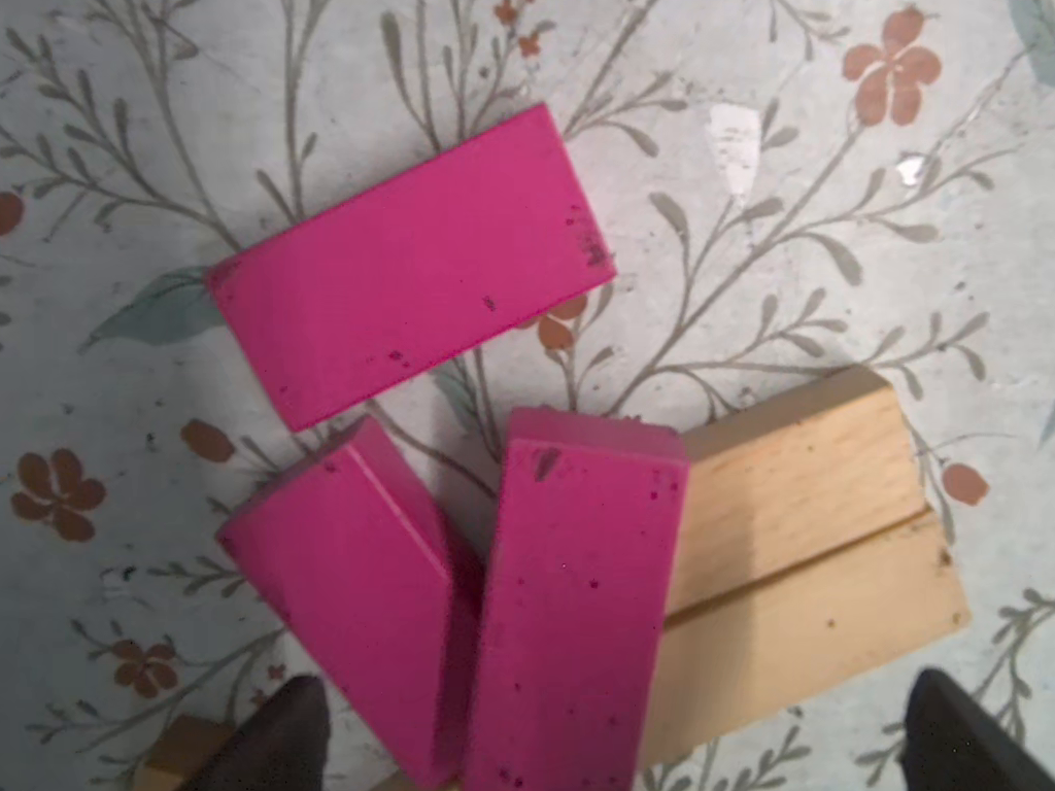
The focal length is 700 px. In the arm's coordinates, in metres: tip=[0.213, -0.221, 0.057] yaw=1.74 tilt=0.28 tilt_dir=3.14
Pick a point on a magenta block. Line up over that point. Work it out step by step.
Magenta block: pixel (596, 477)
Where the gripper would land: (608, 637)
Offset right in the image ≈ -0.002 m
Offset up in the image ≈ 0.026 m
Image right, in the arm's axes = (cos(yaw), sin(yaw)) = (cos(1.74), sin(1.74)) = (-0.168, 0.986)
Image up, in the arm's axes = (-sin(yaw), cos(yaw)) = (-0.986, -0.168)
Move = offset right × image right + offset up × image up = -0.002 × (-0.168, 0.986) + 0.026 × (-0.986, -0.168) = (-0.025, -0.006) m
New position = tip + move = (0.213, -0.221) + (-0.025, -0.006) = (0.188, -0.227) m
Distance to move = √((-0.025)² + (-0.006)²) = 0.026 m
Lined up already (within 0.02 m)? 0.026 ≥ 0.02, so no
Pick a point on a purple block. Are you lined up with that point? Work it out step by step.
Purple block: pixel (451, 253)
Where the gripper would land: (608, 637)
Offset right in the image ≈ -0.024 m
Offset up in the image ≈ 0.056 m
Image right, in the arm's axes = (cos(yaw), sin(yaw)) = (cos(1.74), sin(1.74)) = (-0.168, 0.986)
Image up, in the arm's axes = (-sin(yaw), cos(yaw)) = (-0.986, -0.168)
Move = offset right × image right + offset up × image up = -0.024 × (-0.168, 0.986) + 0.056 × (-0.986, -0.168) = (-0.051, -0.033) m
New position = tip + move = (0.213, -0.221) + (-0.051, -0.033) = (0.162, -0.254) m
Distance to move = √((-0.051)² + (-0.033)²) = 0.061 m
Lined up (within 0.02 m)? 0.061 ≥ 0.02, so no
